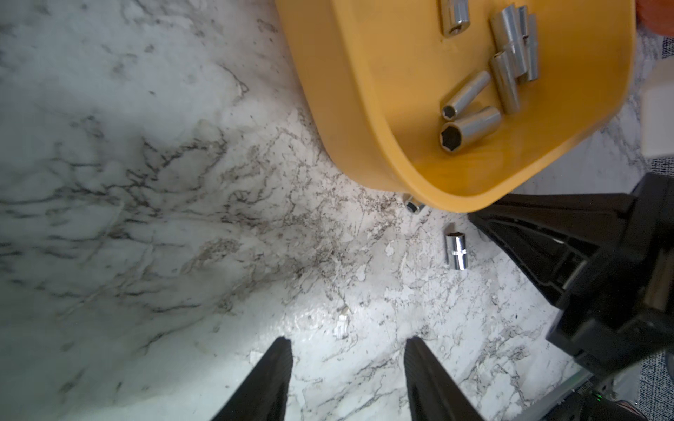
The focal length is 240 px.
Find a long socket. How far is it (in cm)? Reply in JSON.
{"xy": [467, 94], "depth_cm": 16.1}
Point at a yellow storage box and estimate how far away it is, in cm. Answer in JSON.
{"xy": [380, 66], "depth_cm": 13.8}
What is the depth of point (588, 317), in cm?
12.4
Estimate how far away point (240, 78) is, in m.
0.11
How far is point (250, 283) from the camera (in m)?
0.11
